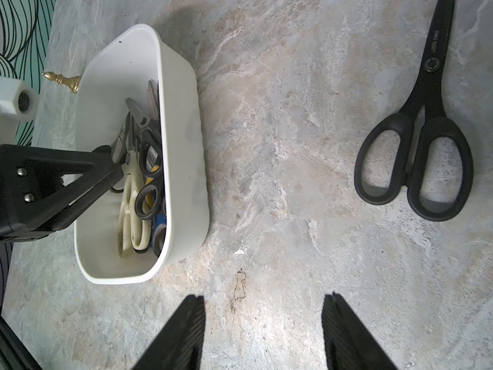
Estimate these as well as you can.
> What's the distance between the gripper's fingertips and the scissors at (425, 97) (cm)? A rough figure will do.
17 centimeters.
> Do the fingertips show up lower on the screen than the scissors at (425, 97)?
Yes.
